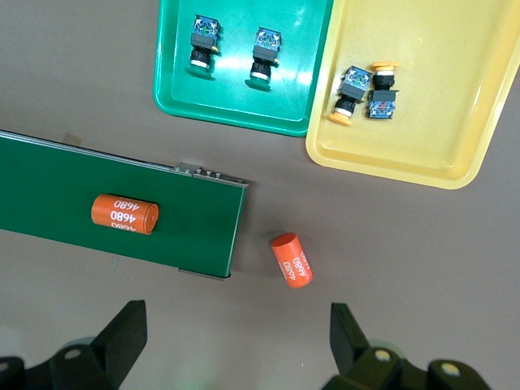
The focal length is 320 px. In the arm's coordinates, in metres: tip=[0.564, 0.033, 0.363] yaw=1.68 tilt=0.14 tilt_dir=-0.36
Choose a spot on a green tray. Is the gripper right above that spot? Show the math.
Green tray: pixel (223, 99)
Where the gripper would land: (267, 180)
Gap right in the image ≈ -0.068 m
Gap up in the image ≈ 0.128 m
Image right, in the arm's axes = (cos(yaw), sin(yaw)) = (cos(1.68), sin(1.68)) = (-0.109, 0.994)
Image up, in the arm's axes = (-sin(yaw), cos(yaw)) = (-0.994, -0.109)
Move = gap right * image right + gap up * image up = -0.068 * (-0.109, 0.994) + 0.128 * (-0.994, -0.109) = (-0.120, -0.082) m
Goal = tip + move = (0.564, 0.033) + (-0.120, -0.082) = (0.444, -0.049) m
Length of the move = sqrt((-0.120)^2 + (-0.082)^2) = 0.145 m
Lined up (within 0.02 m)? 0.145 >= 0.02, so no
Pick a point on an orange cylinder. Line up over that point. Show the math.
Orange cylinder: pixel (114, 211)
Where the gripper would land: (267, 180)
Gap right in the image ≈ -0.212 m
Gap up in the image ≈ -0.028 m
Image right, in the arm's axes = (cos(yaw), sin(yaw)) = (cos(1.68), sin(1.68)) = (-0.109, 0.994)
Image up, in the arm's axes = (-sin(yaw), cos(yaw)) = (-0.994, -0.109)
Move = gap right * image right + gap up * image up = -0.212 * (-0.109, 0.994) + (-0.028) * (-0.994, -0.109) = (0.051, -0.208) m
Goal = tip + move = (0.564, 0.033) + (0.051, -0.208) = (0.615, -0.175) m
Length of the move = sqrt(0.051^2 + (-0.208)^2) = 0.214 m
Lined up to begin with (within 0.02 m)? 0.214 >= 0.02, so no
